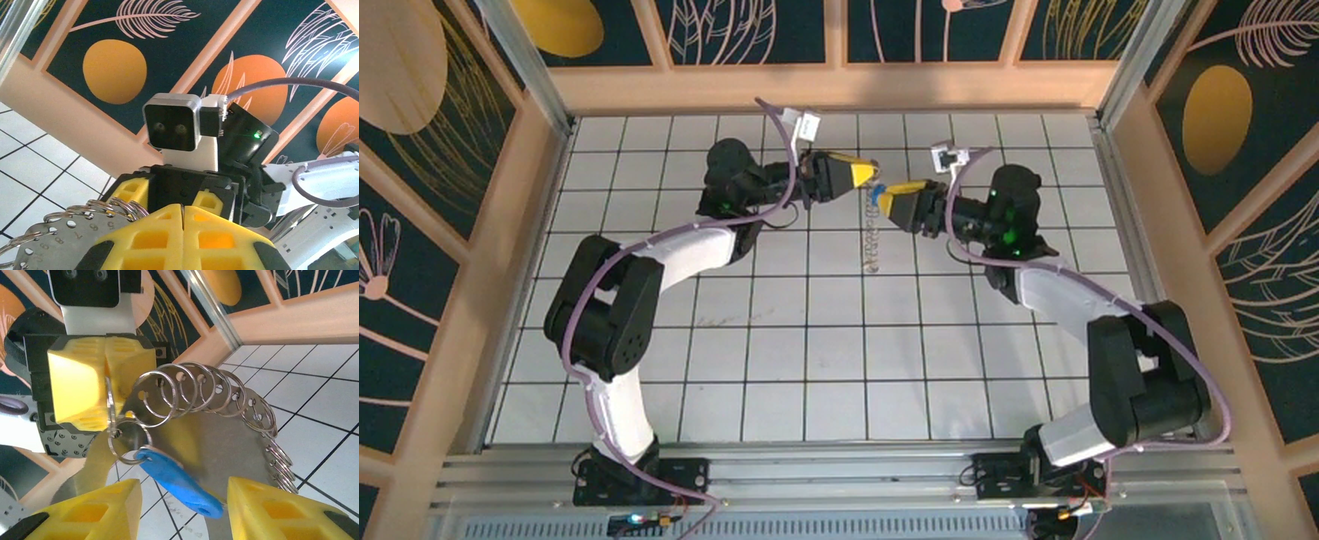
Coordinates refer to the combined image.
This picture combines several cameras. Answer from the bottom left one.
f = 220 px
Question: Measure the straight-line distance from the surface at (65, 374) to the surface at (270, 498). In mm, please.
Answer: 92 mm

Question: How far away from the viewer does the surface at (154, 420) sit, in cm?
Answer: 10.3 cm

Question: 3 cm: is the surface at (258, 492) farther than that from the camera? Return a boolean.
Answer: true

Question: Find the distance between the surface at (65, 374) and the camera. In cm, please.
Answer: 9.4 cm

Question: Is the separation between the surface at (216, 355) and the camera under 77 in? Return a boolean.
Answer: true

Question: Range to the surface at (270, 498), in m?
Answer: 0.070 m

